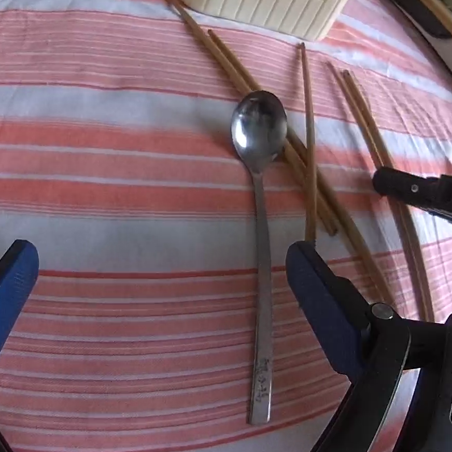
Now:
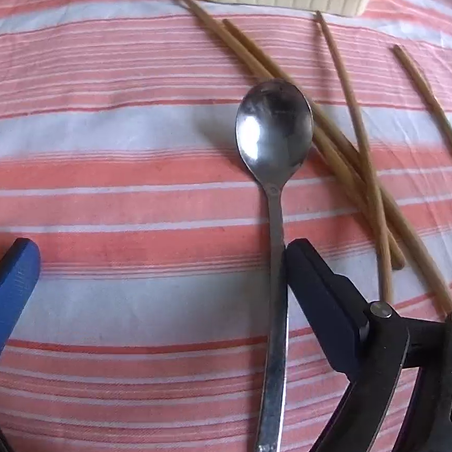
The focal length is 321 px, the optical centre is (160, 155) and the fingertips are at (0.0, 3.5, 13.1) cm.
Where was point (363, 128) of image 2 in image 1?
[313, 131]
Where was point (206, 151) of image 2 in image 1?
[195, 132]
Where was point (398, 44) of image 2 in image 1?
[348, 70]
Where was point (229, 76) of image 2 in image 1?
[211, 77]
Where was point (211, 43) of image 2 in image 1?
[197, 48]
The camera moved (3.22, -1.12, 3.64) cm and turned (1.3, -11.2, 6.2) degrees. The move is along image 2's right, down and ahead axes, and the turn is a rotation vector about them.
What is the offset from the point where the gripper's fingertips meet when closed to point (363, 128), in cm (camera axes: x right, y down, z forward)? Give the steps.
Same point in image 1: (313, 131)
Lens distortion: too large to triangulate
Depth ≈ 13.9 cm
Right of the camera ≈ 10.3 cm
Down from the camera ≈ -1.4 cm
Offset = (right, down, depth) − fingertips = (10.3, -1.4, 13.9) − (0.0, 3.5, 13.1) = (10.3, -4.9, 0.8) cm
Between the fingers? no
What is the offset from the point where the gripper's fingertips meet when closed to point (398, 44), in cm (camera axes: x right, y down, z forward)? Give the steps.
Same point in image 1: (348, 70)
Lens distortion: too large to triangulate
Depth ≈ 19.7 cm
Right of the camera ≈ 19.4 cm
Down from the camera ≈ -9.0 cm
Offset = (right, down, depth) − fingertips = (19.4, -9.0, 19.7) − (0.0, 3.5, 13.1) = (19.4, -12.5, 6.6) cm
Between the fingers? no
